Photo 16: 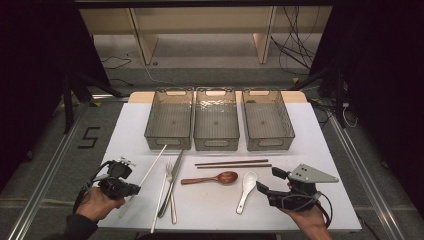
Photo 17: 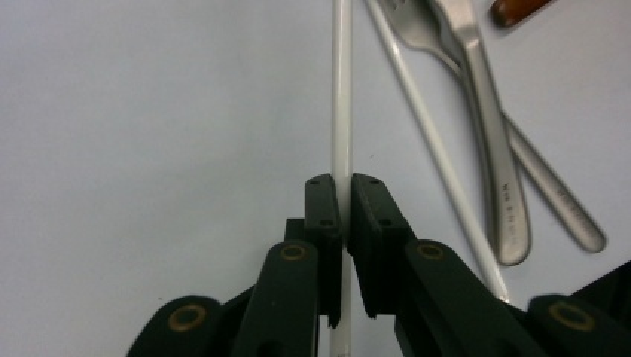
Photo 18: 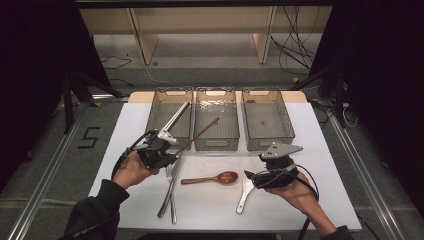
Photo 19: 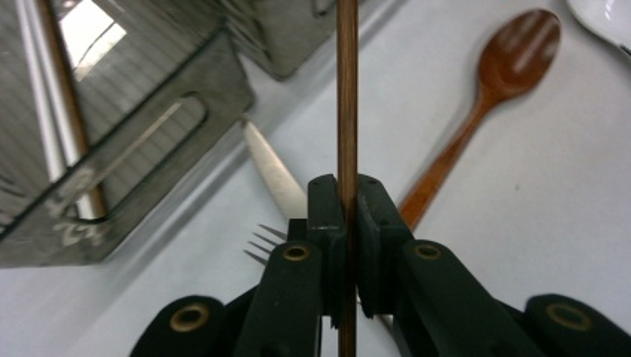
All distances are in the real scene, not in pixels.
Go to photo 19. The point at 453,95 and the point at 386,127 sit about 50 millimetres from each other.
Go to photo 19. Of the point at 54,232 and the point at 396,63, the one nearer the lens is the point at 54,232.
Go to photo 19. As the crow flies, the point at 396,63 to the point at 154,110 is 157 millimetres.
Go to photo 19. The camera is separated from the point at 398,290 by 72 millimetres.
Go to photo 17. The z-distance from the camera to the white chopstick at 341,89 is 96 millimetres.
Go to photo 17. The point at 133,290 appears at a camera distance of 141 millimetres.
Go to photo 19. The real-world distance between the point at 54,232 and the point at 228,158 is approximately 97 millimetres.
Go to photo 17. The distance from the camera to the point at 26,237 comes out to 138 millimetres.
